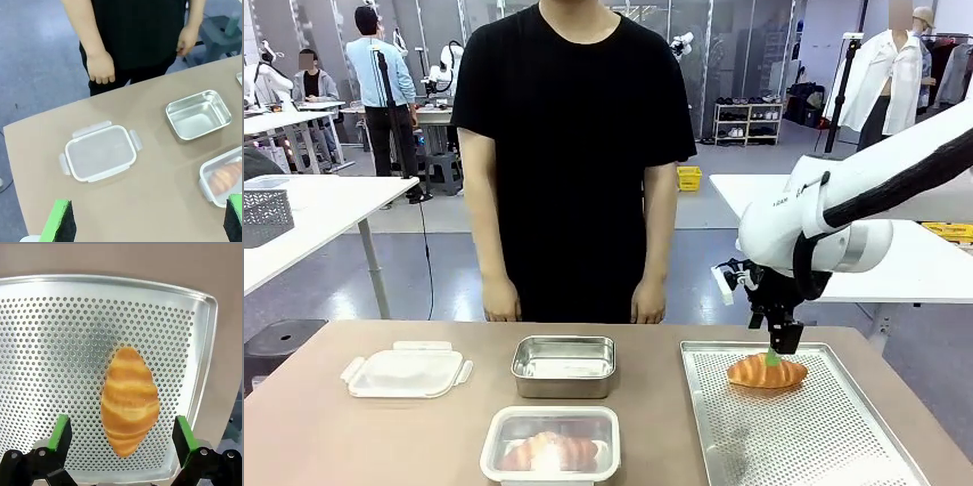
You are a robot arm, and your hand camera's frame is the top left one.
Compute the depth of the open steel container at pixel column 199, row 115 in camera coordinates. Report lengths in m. The open steel container at pixel column 199, row 115 sits about 0.859 meters away.
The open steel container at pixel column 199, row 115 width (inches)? Roughly 7.0 inches.
